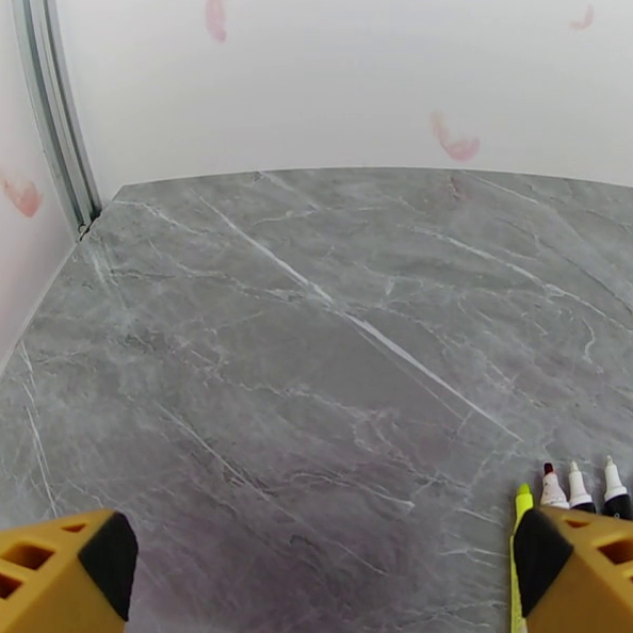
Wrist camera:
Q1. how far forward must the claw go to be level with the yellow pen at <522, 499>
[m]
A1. About 0.061 m

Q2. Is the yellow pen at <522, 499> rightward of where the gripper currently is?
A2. Yes

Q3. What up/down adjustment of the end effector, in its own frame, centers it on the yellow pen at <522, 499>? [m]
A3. Down by 0.070 m

